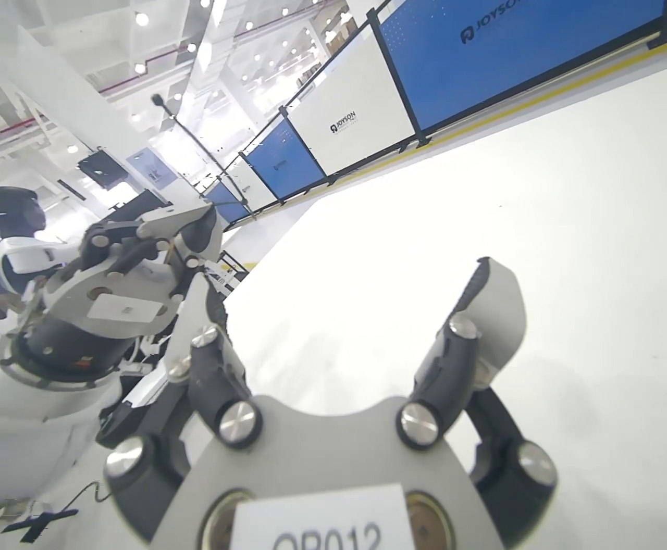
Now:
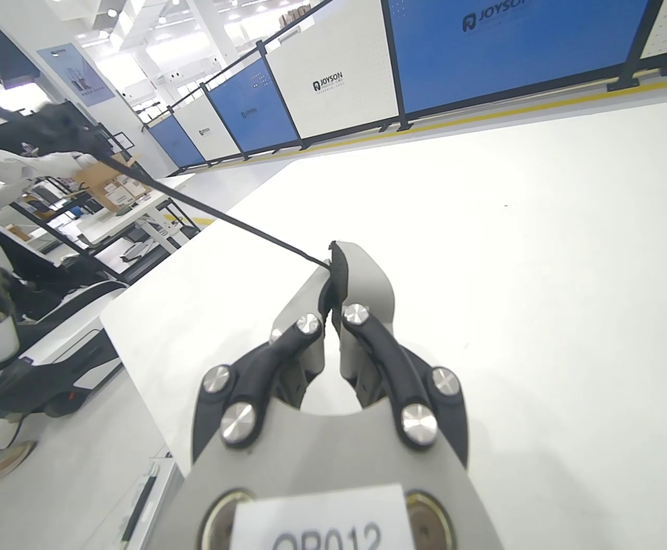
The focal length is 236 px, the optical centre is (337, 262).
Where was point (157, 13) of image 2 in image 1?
[203, 106]
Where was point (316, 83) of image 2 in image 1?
[333, 126]
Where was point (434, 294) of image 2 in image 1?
[432, 299]
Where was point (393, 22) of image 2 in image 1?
[393, 57]
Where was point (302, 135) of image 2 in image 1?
[327, 173]
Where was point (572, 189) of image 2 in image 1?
[557, 181]
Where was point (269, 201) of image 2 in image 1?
[297, 240]
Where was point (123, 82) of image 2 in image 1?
[182, 165]
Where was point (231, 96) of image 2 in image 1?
[265, 155]
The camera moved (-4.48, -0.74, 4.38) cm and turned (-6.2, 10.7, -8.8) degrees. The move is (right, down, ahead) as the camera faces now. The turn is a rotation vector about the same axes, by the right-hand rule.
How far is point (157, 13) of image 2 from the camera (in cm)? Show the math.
In image 1: (203, 106)
Lens distortion: small
Corrected for the turn = (203, 106) rotated by (6.2, -10.7, 8.8) degrees = (155, 13)
Shift in x = 155 - 157 = -2 px, too small to triangulate
Estimated depth ~ 421.2 cm
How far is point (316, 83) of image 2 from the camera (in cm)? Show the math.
In image 1: (333, 126)
Lens distortion: small
Corrected for the turn = (333, 126) rotated by (6.2, -10.7, 8.8) degrees = (311, 85)
Shift in x = 311 - 316 = -5 px, too small to triangulate
Estimated depth ~ 246.9 cm
